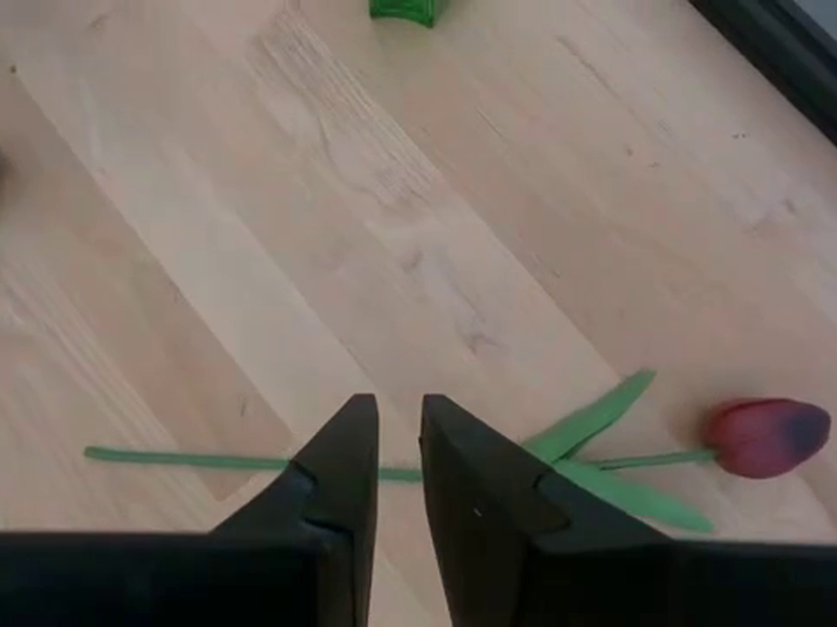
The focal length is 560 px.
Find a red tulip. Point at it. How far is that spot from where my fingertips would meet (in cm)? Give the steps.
Where the fingertips would meet: at (405, 411), depth ≈ 10.9 cm
Red tulip: at (766, 434), depth ≈ 23.5 cm
Ahead = object depth − fingertip depth = 23.5 − 10.9 = 12.6 cm
Right of the fingertips ≈ 16.4 cm
Down from the fingertips ≈ 3.2 cm
Distance = √(ahead² + right² + down²) = √(12.6² + 16.4² + 3.2²) = 20.9 cm
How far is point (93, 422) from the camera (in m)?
0.281
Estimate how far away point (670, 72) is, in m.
0.287
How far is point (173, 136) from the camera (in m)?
0.298
